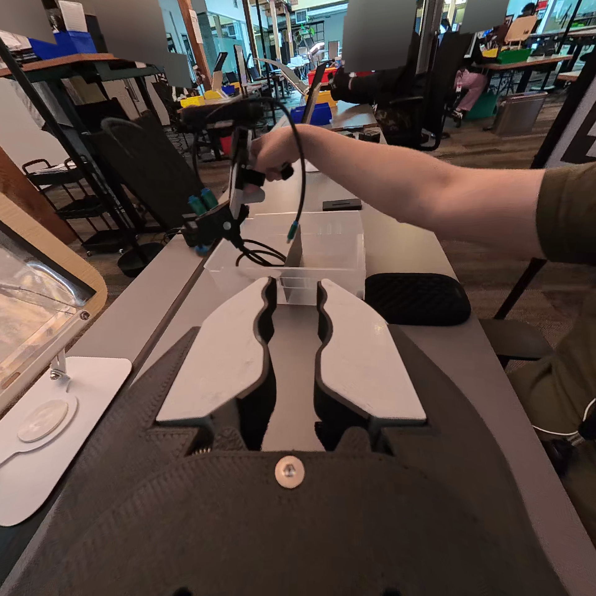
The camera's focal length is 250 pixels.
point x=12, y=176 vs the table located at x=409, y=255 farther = point x=12, y=176
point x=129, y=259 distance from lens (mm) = 1984
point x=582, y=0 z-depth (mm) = 3637
